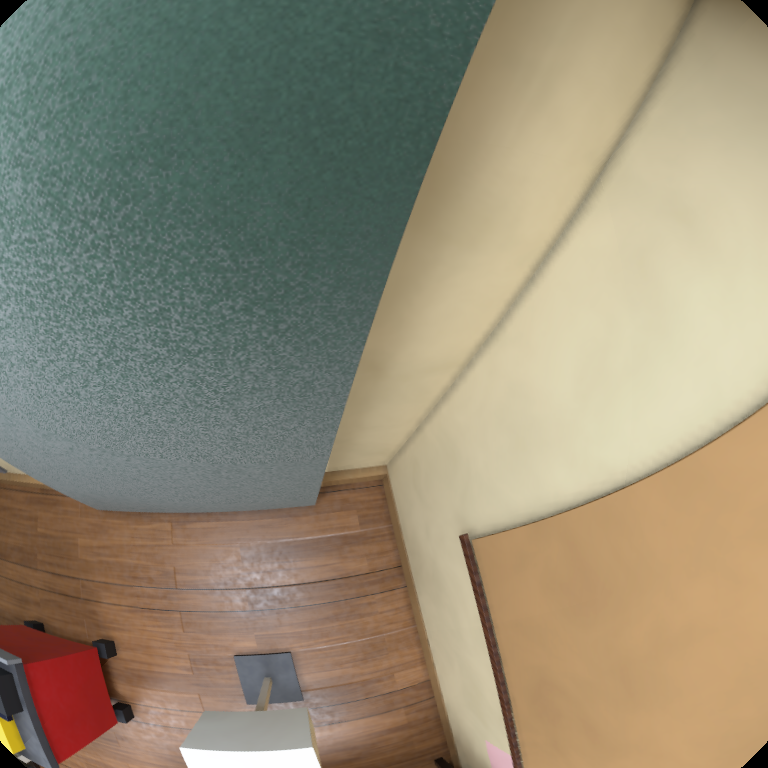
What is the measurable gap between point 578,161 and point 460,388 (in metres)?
0.85

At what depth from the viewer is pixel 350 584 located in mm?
1627

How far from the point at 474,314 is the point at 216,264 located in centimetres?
69.8

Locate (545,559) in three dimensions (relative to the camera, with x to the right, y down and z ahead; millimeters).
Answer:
(435, 473, 683)

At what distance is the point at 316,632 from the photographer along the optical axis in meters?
1.41

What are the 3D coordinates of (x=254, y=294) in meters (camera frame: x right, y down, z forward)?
(-0.189, -0.131, 0.424)

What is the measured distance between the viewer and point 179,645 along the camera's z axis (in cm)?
110.6

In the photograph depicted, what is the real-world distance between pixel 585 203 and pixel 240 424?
1.01m

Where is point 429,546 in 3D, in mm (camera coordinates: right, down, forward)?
(227, 809, 1422)

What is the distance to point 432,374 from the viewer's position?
1.11 metres

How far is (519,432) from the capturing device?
852 millimetres

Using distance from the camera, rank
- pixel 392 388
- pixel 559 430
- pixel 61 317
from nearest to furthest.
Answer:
1. pixel 61 317
2. pixel 559 430
3. pixel 392 388

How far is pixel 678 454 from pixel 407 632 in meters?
1.84

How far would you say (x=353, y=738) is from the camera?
3.344ft

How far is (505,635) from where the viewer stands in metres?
0.79

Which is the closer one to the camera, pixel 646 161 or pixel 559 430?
pixel 646 161

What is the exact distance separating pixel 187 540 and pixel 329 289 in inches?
73.29

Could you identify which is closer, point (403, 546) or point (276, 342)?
point (276, 342)

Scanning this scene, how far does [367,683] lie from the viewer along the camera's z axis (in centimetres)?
127.7

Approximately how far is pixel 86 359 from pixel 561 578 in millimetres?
1179

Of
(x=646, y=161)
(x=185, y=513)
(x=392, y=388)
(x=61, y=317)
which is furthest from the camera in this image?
(x=185, y=513)

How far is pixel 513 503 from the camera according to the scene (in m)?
0.87

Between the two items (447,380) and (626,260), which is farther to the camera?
(447,380)
